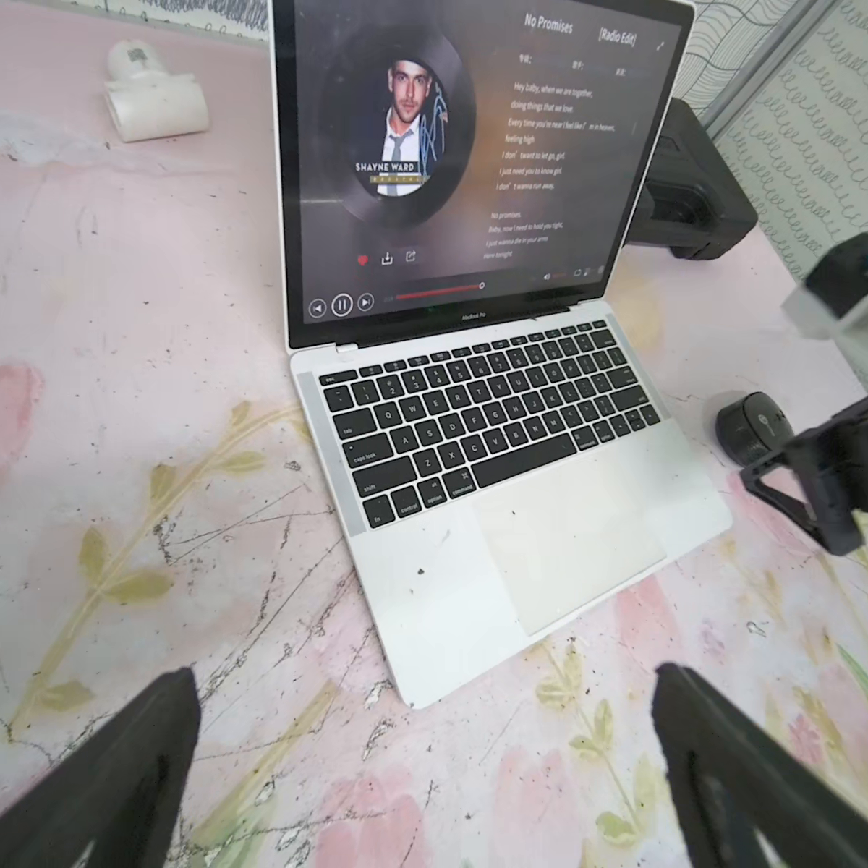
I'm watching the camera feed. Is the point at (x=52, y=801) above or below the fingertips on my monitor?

below

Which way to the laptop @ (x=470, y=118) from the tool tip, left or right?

right

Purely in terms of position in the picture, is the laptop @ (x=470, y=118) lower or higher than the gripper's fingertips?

higher

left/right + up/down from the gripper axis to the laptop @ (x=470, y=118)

0.028 m to the right and 0.108 m up

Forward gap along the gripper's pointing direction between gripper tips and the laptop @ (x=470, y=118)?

0.282 m

